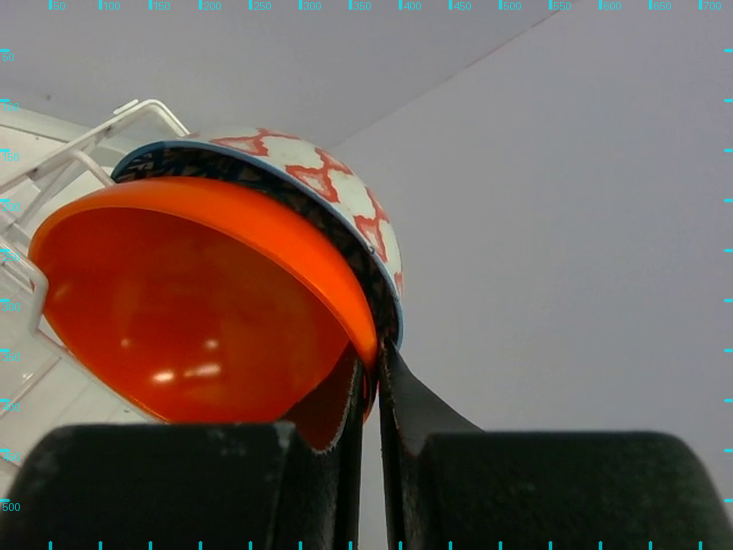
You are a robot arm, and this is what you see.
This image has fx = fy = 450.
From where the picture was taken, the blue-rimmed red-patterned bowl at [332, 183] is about 133 millimeters away.
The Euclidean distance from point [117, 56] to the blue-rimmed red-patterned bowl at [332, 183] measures 352 millimeters.
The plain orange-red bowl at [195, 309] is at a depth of 178 millimeters.
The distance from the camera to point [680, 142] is 352 millimeters.
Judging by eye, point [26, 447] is 317 millimeters from the camera.
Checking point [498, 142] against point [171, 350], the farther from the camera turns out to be point [498, 142].
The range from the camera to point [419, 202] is 492 millimeters.
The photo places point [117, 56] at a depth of 372 millimeters.
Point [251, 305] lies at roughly 182 millimeters from the camera.
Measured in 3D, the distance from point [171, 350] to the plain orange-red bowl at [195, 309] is 18 millimeters.
